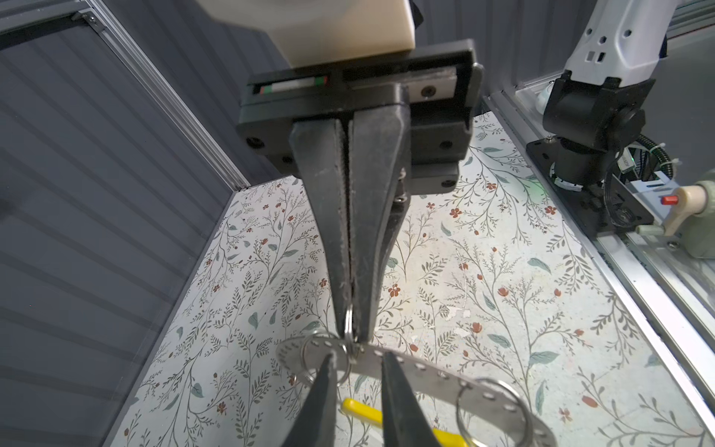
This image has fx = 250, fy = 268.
(1) From where this photo was taken, how far away is pixel (170, 373)? Tell me briefly.
Solution: Around 0.424 m.
(2) Range to pixel (467, 41)? Tell me briefly.
Solution: Around 0.093 m.
(3) Any idea how far pixel (467, 41) is from pixel (80, 89)? Tell me briefly.
Solution: Somewhere around 0.694 m.
(4) Find out if pixel (589, 267) is farther than 0.1 m from the camera
Solution: Yes
(5) How far does the camera sit from pixel (63, 131)? Tell me briefly.
Solution: Pixel (63, 131) sits about 0.434 m away.
